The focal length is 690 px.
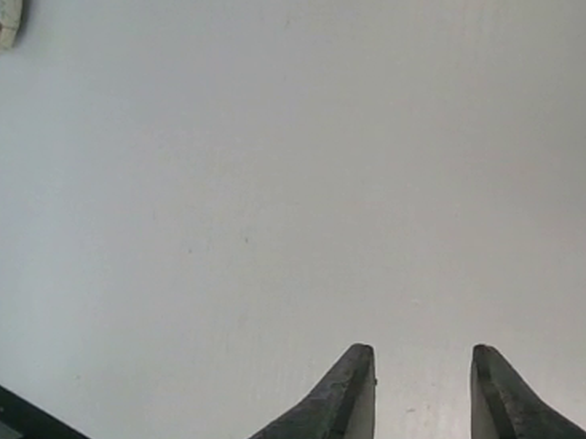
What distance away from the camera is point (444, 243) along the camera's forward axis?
250 millimetres

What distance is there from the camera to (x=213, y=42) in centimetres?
33.0

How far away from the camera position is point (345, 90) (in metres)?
0.281

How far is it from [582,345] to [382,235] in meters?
0.089

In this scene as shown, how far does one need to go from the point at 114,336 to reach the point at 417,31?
0.746 ft

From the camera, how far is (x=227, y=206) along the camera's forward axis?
12.80 inches

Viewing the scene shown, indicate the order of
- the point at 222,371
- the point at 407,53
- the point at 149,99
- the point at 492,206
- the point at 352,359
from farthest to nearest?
1. the point at 149,99
2. the point at 222,371
3. the point at 407,53
4. the point at 492,206
5. the point at 352,359

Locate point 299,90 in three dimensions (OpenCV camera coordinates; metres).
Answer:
(0.004, -0.053, 0.296)

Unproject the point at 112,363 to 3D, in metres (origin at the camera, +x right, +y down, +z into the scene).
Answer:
(-0.093, 0.077, 0.383)

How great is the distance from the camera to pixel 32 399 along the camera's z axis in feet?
1.423

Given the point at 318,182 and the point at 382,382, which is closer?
the point at 382,382

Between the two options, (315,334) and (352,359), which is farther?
(315,334)

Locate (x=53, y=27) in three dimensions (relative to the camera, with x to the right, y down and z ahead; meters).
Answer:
(-0.125, -0.102, 0.410)

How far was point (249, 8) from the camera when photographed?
0.315 m

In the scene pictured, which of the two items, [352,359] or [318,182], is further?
[318,182]

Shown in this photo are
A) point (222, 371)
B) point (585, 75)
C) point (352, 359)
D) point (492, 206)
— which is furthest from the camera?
point (222, 371)

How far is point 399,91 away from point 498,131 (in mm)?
45

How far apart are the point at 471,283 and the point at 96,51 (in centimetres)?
24.2

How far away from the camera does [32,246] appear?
1.407 feet

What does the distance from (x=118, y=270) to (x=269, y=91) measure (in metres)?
0.133

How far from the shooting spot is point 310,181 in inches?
11.53

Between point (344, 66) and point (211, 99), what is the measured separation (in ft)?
0.247

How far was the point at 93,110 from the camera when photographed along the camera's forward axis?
0.388 meters
